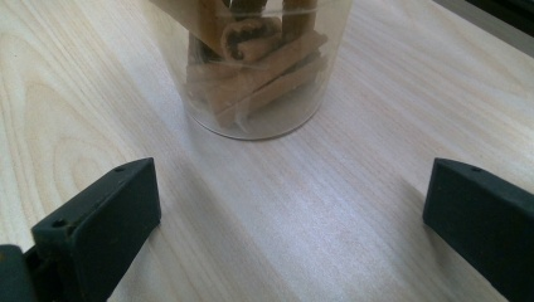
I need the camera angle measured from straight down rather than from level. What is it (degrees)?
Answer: Roughly 27 deg
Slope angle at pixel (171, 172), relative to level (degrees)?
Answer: Roughly 0 deg
